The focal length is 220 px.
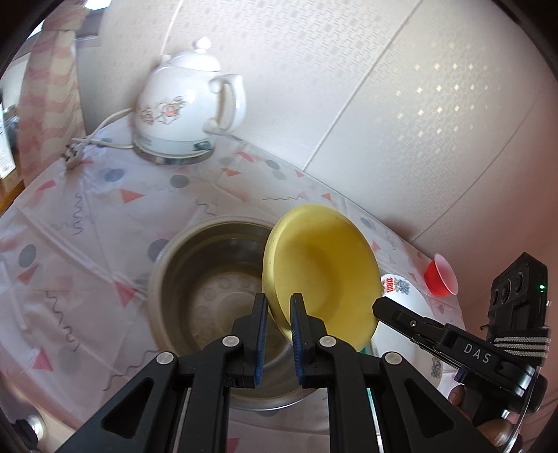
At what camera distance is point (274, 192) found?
0.349m

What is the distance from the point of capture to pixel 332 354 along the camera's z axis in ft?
0.234

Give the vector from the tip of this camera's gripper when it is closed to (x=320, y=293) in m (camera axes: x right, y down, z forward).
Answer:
(0.038, 0.010, 0.055)

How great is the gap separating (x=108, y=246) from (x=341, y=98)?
427 millimetres

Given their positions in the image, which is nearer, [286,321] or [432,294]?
[286,321]

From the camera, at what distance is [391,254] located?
16.16 inches

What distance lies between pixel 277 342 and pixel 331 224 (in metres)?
0.127

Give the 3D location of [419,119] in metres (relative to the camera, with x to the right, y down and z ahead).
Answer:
(0.285, -0.250, 0.308)

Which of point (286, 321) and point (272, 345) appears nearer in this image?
point (286, 321)

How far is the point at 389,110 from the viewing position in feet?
1.033

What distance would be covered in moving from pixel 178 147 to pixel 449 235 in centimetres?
72.1

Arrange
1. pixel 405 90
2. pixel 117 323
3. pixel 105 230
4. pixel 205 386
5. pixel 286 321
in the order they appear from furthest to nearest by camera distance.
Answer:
pixel 405 90
pixel 105 230
pixel 117 323
pixel 286 321
pixel 205 386

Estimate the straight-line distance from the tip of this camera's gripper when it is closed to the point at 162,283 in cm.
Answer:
8.6

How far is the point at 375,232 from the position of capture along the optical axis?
16.98 inches

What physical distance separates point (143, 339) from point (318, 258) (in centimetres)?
17.4

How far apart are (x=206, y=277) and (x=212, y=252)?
0.091ft

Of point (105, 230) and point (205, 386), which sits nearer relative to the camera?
point (205, 386)

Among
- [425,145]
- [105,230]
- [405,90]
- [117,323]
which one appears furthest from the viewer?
[425,145]

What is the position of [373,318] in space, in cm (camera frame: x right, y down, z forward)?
(8.0, 6.3, 15.9)

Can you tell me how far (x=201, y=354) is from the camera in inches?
2.71

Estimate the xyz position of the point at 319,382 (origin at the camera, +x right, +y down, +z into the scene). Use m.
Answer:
(0.015, 0.052, 0.067)

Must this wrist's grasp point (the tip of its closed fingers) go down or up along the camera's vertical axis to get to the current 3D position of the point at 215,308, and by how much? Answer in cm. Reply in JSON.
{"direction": "down", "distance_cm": 3.0}

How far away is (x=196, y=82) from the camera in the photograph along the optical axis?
20.7 cm

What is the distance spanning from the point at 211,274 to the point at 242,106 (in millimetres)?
209

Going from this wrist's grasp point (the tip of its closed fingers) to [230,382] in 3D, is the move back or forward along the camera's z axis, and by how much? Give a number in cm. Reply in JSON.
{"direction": "back", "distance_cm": 6.5}

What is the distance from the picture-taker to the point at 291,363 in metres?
0.186

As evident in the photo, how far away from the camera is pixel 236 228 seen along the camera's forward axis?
21.0cm
